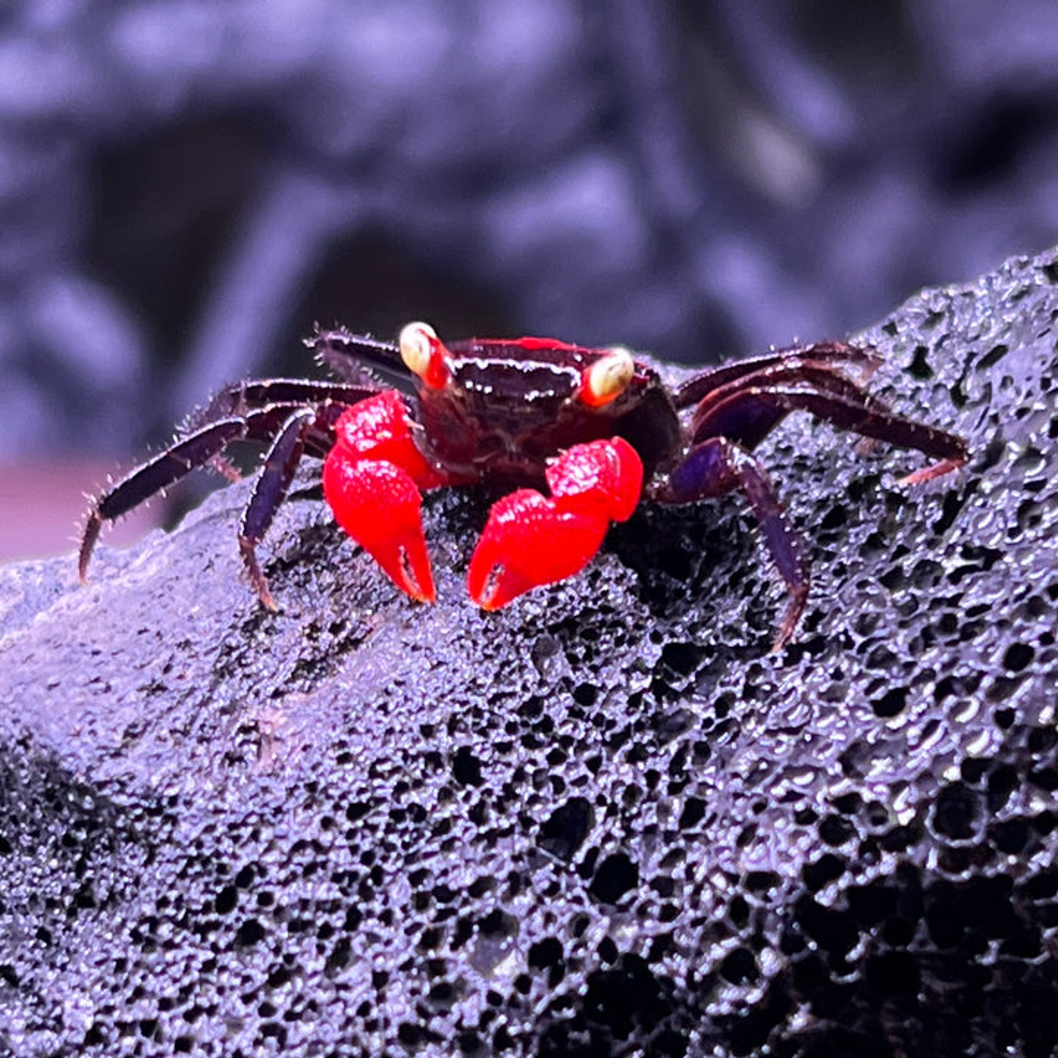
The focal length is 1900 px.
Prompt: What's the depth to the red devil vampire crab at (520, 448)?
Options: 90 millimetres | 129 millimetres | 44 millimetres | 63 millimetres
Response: 129 millimetres

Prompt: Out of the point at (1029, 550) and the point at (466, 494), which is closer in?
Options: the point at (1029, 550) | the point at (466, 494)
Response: the point at (1029, 550)

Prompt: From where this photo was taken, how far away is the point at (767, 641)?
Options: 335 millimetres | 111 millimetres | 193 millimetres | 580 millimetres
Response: 111 millimetres

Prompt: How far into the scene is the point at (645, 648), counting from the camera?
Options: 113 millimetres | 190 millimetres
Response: 113 millimetres

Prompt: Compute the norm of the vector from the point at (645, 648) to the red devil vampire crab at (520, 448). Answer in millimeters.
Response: 21 millimetres.

